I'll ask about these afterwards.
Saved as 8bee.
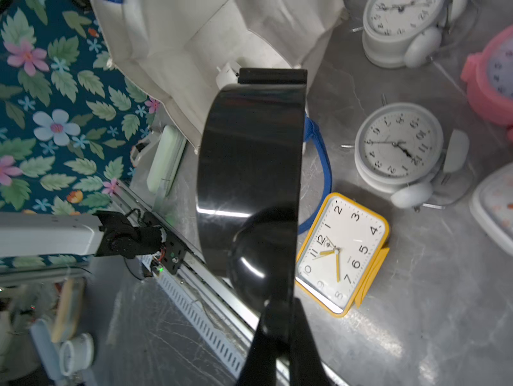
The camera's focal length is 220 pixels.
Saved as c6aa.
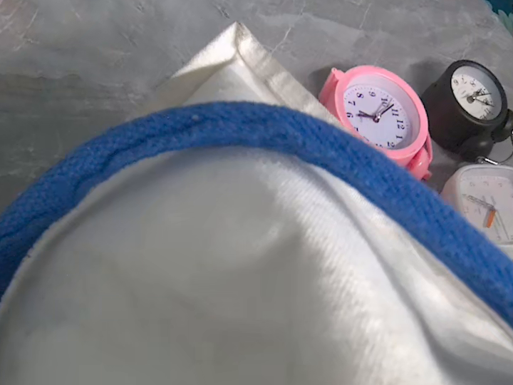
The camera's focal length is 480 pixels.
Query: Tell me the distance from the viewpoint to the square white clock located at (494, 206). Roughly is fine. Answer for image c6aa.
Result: Depth: 47 cm.
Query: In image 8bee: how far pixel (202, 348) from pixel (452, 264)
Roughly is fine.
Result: roughly 46 cm
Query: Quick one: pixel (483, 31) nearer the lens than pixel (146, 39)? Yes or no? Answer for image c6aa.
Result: no
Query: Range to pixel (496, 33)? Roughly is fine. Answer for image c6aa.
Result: Looks like 66 cm.
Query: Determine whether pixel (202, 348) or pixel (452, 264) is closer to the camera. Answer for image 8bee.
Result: That's pixel (452, 264).
